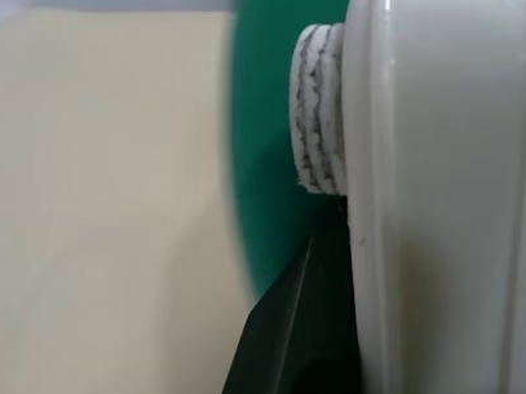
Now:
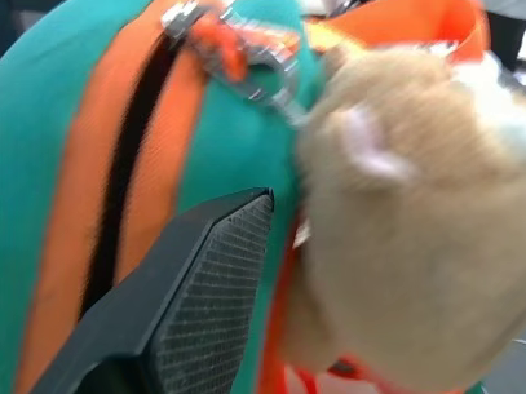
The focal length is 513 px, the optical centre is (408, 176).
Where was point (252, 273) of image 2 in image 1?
on the gripper
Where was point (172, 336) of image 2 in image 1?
on the gripper
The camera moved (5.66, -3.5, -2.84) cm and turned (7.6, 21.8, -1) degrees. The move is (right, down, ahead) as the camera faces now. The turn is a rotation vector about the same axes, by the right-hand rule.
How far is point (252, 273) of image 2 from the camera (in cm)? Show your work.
Same point in image 1: it moves with the camera, so can't triangulate
Estimated depth: about 9.0 cm
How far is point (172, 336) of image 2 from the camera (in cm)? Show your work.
Same point in image 1: it moves with the camera, so can't triangulate
Estimated depth: about 6.1 cm
